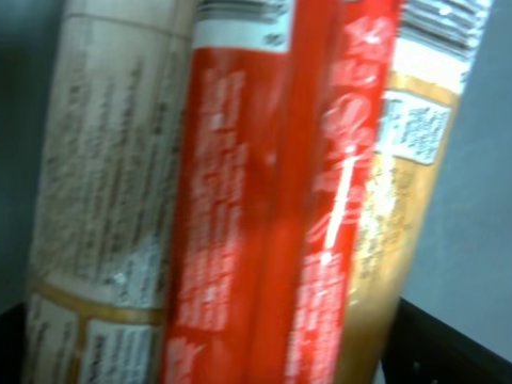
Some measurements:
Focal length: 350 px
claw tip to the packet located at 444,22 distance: 8.4 centimeters
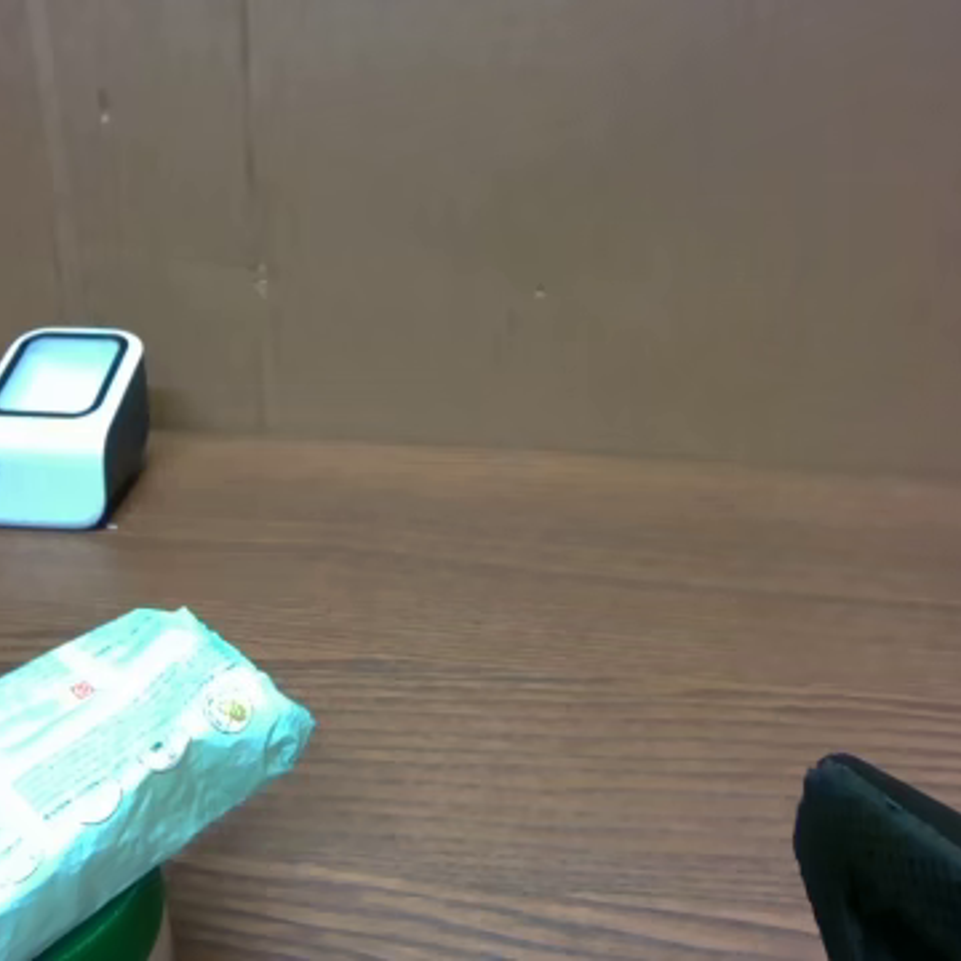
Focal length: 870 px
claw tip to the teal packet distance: 12.8 centimeters
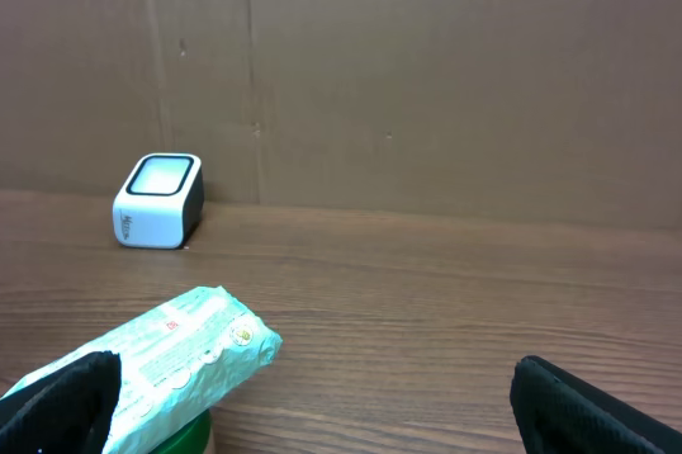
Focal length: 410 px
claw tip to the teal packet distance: 12.8 centimeters
